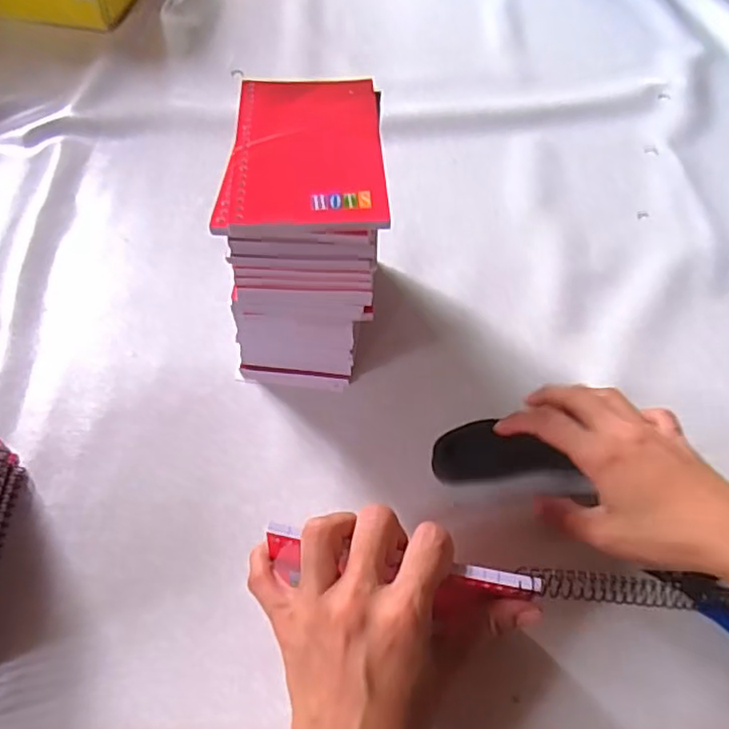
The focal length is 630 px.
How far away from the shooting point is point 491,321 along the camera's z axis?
1.606 ft

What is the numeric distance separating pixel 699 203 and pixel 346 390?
382 mm

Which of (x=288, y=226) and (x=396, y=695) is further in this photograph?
(x=288, y=226)

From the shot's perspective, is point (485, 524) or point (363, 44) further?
point (363, 44)

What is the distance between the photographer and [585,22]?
0.763m

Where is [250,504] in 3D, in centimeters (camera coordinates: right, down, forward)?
(-7.2, 8.8, 39.9)

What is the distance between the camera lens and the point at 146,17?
29.45 inches

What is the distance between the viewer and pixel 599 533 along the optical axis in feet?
1.131

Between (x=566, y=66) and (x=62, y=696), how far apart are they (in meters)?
0.741

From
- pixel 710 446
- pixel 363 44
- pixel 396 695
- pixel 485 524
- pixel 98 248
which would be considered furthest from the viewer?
pixel 363 44

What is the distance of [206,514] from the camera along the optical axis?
0.394m

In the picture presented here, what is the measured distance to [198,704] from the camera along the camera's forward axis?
1.090ft

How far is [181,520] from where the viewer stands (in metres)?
0.391

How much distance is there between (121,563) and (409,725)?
7.71 inches

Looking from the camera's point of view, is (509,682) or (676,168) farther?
(676,168)

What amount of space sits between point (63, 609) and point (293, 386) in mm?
196

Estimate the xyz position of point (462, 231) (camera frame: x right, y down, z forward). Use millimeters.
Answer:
(85, -116, 550)

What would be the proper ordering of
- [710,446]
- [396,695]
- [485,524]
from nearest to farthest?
[396,695] → [485,524] → [710,446]

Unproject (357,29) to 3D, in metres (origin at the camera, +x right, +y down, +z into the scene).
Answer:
(-0.009, -0.403, 0.750)

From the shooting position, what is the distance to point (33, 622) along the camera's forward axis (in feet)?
1.153

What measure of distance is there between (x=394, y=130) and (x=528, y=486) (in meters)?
0.395

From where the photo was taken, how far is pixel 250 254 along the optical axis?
349 millimetres

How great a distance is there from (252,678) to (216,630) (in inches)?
1.32
